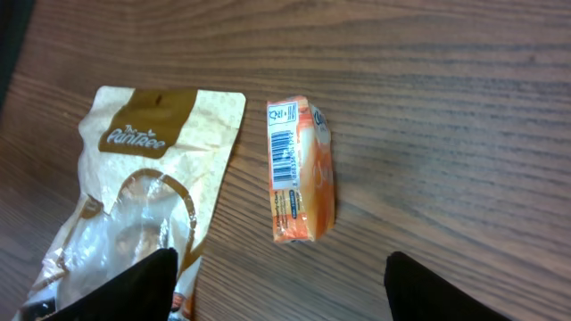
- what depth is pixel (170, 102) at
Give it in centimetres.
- 23.6 centimetres
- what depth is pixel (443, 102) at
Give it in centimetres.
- 17.5 centimetres
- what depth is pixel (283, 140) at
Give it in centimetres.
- 14.9 centimetres
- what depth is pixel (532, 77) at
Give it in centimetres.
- 16.1 centimetres
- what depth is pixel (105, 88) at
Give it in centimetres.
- 26.8 centimetres
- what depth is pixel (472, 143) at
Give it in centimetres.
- 16.7 centimetres
